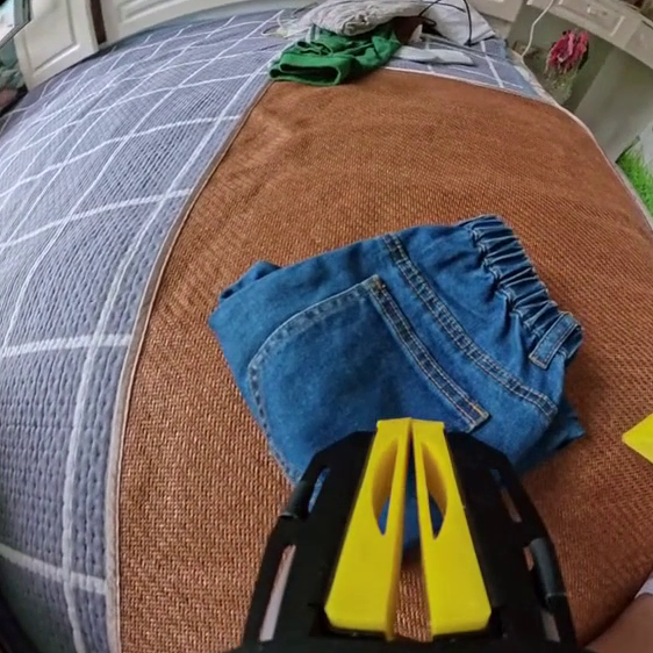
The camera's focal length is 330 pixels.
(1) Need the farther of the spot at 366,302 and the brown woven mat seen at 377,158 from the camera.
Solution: the brown woven mat seen at 377,158
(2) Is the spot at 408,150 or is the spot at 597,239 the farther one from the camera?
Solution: the spot at 408,150
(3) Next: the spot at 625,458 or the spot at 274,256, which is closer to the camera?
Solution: the spot at 625,458
